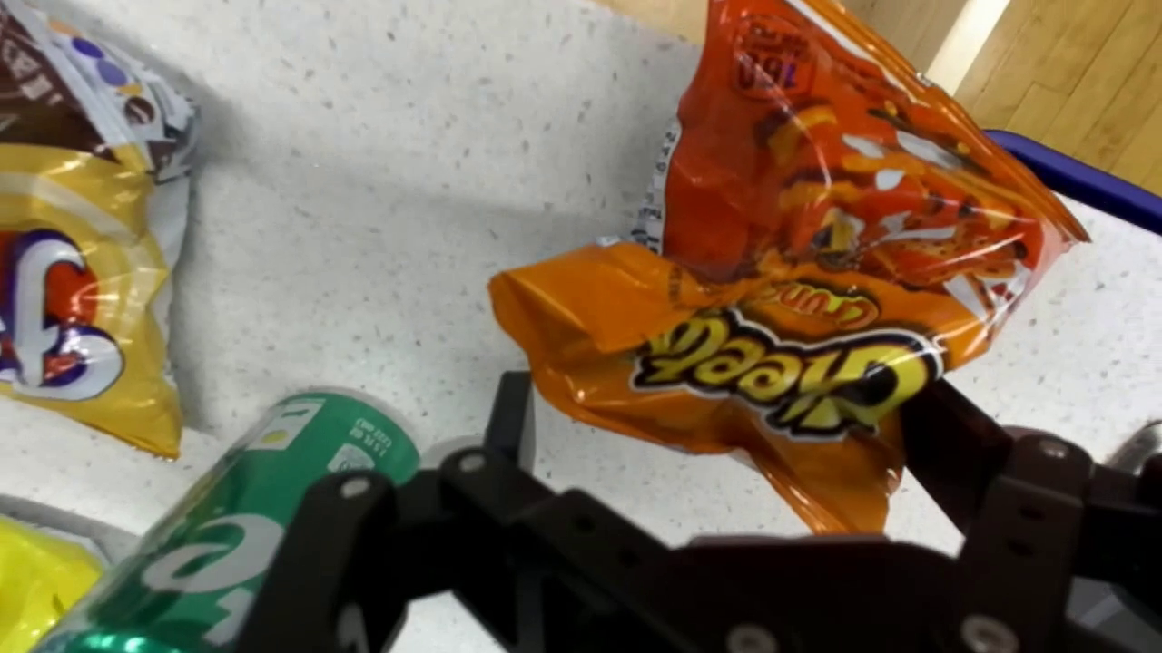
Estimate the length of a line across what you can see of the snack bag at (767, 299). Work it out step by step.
Physical span ≈ 8.6 cm
Edge pixels: (657, 441), (935, 87)
Span in the image = √((935 - 657)² + (441 - 87)²) = 450 px
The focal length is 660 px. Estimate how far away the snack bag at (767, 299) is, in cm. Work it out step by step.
Depth = focal length × physical span / span in the image = 660 × 8.6 / 450 = 12.6 cm
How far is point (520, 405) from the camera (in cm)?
13.7
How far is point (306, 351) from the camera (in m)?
0.20
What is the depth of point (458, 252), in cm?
18.8
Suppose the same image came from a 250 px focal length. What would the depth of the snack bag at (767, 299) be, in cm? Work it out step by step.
Depth = focal length × physical span / span in the image = 250 × 8.6 / 450 = 4.8 cm
